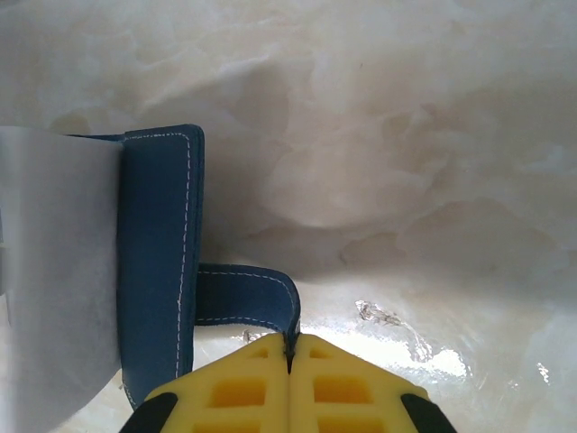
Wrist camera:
1. So how far away from us is point x=426, y=233 in this picture?
(a) 121 millimetres (b) 71 millimetres
a
2. Camera-to-point x=80, y=201 range?
(a) 51 millimetres (b) 109 millimetres
b
3. distance from camera to point x=394, y=281?
(a) 127 millimetres (b) 60 millimetres (c) 28 millimetres
a
4. What distance is point x=50, y=263 from the camera at?
(a) 104 millimetres (b) 368 millimetres (c) 692 millimetres (d) 196 millimetres
a
